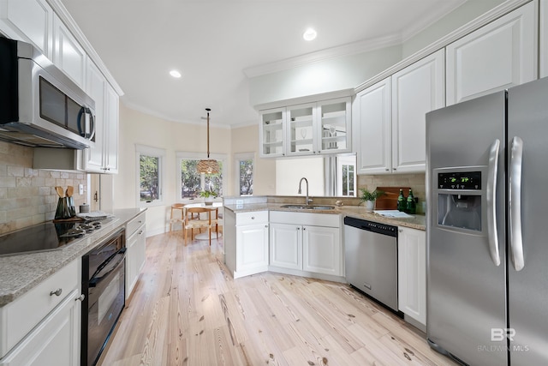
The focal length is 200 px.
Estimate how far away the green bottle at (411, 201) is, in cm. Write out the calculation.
Opposite edges: (411, 189), (410, 214)
True span ≈ 26.9 cm
Apparent span = √((411 - 410)² + (214 - 189)²) = 25 px
Depth = focal length · true span / apparent span = 200 · 26.9 / 25 = 215.2 cm
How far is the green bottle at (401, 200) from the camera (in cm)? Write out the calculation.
Opposite edges: (401, 188), (401, 211)
True span ≈ 25.4 cm
Apparent span = 211 - 188 = 23 px
Depth = focal length · true span / apparent span = 200 · 25.4 / 23 = 220.9 cm
